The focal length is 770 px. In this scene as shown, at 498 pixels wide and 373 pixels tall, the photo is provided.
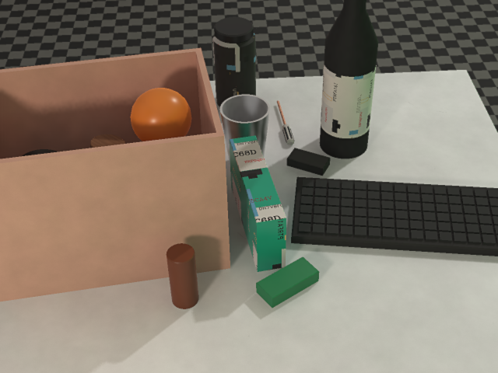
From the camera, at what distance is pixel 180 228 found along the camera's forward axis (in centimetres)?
96.2

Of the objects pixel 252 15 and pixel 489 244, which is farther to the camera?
pixel 252 15

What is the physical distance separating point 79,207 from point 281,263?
276 millimetres

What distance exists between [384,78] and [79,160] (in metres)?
0.68

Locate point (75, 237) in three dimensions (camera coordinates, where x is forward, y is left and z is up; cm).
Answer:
(94.0, 21.1, -6.2)

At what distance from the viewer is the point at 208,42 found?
2959 millimetres

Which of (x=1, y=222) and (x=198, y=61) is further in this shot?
(x=198, y=61)

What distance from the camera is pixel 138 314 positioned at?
968 mm

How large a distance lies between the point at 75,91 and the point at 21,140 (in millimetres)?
110

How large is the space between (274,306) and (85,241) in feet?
0.82

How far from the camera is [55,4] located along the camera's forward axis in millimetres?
3217

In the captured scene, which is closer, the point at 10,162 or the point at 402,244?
the point at 10,162

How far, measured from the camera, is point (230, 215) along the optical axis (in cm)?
110.3

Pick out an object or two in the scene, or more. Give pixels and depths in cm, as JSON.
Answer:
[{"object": "keyboard", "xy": [396, 216], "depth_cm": 107.1}, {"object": "box", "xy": [257, 203], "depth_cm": 98.4}]

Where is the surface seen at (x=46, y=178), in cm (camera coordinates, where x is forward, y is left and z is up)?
(87.5, 23.0, 0.9)

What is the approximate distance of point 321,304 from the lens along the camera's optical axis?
97.5cm

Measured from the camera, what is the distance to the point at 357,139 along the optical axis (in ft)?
3.86

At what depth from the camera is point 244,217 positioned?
1.05 metres
